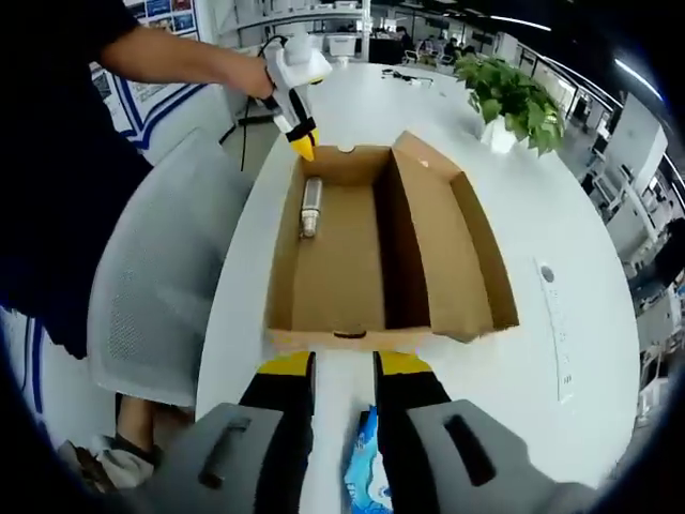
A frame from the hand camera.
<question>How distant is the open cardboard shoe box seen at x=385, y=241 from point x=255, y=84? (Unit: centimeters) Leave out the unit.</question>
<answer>30.5</answer>
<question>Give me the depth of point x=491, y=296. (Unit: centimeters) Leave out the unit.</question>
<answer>27.2</answer>
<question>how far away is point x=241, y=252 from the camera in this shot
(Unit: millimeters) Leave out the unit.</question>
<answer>338</answer>
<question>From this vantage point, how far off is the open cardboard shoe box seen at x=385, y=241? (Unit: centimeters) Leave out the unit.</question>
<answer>34.3</answer>
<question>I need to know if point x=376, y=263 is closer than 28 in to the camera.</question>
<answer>yes</answer>
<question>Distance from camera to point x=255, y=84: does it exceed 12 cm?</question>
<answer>yes</answer>
